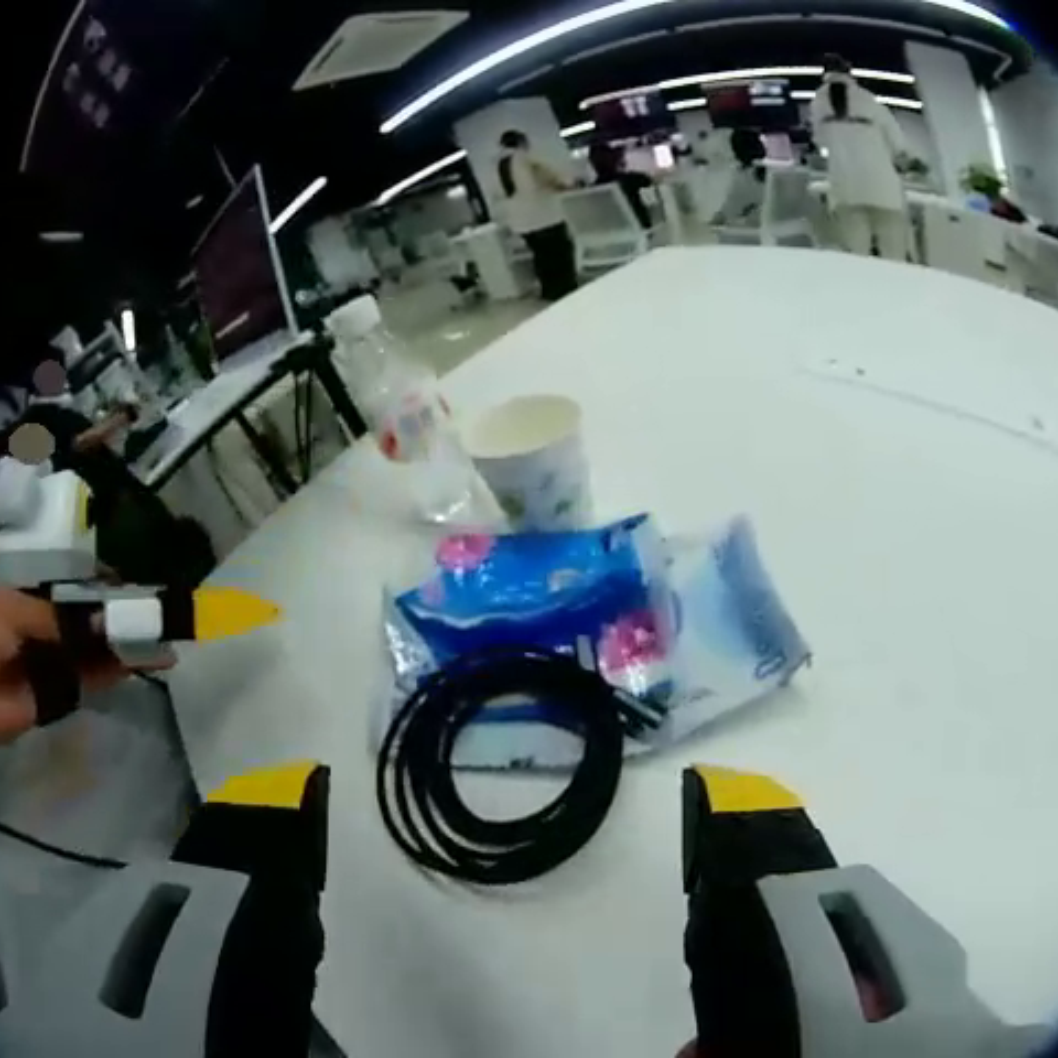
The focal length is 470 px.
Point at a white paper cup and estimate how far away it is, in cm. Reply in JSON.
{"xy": [523, 446], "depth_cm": 25.2}
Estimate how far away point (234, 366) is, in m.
0.592
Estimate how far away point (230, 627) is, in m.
0.222
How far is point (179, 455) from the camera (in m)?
0.410
